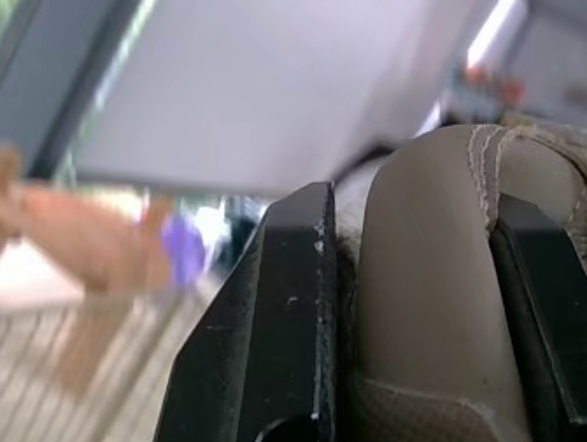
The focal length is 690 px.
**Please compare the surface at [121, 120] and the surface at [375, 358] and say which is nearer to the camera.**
Going with the surface at [375, 358].

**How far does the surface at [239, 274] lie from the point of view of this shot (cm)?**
Roughly 7 cm.

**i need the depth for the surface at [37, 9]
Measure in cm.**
Roughly 95 cm.

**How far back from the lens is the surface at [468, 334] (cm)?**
I'd estimate 7 cm.

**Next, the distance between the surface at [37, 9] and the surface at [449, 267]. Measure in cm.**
Close to 99 cm.

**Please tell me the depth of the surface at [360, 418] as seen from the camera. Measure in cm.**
Close to 7 cm.

